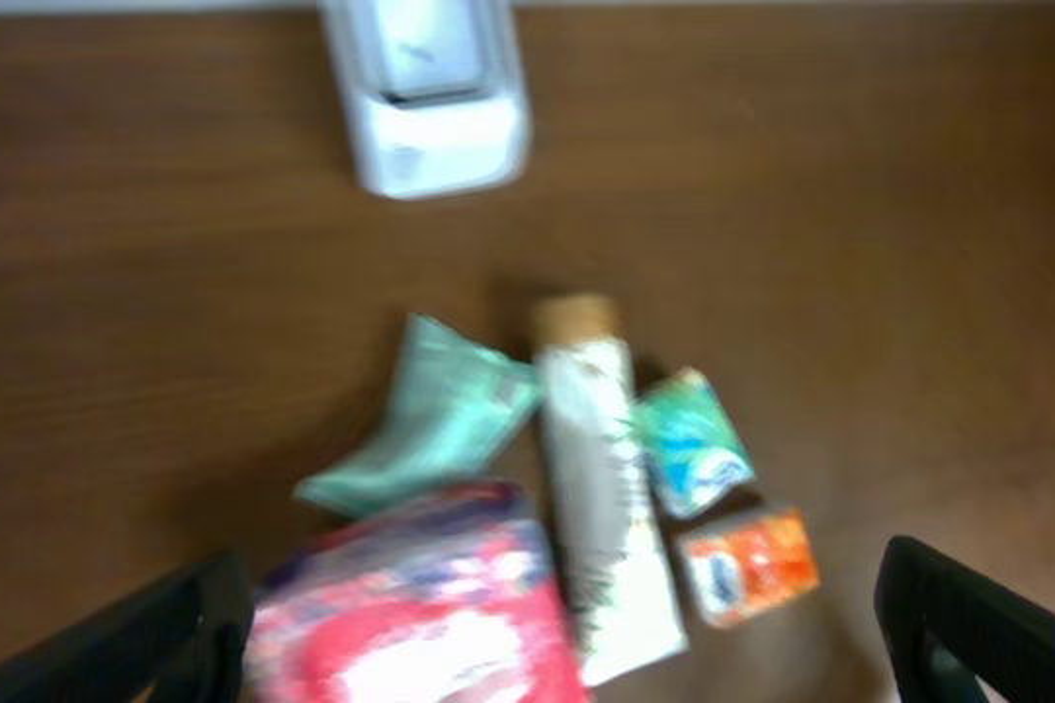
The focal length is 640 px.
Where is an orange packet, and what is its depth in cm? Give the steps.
Pixel: (751, 567)
Opposite edges: (735, 518), (765, 609)
Apparent span = sqrt((765 - 735)^2 + (609 - 518)^2) = 96 px
Actual span: about 5.5 cm
Distance = focal length * actual span / apparent span = 640 * 5.5 / 96 = 36.7 cm
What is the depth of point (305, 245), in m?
0.375
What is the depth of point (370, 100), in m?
0.332
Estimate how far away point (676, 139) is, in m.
0.455
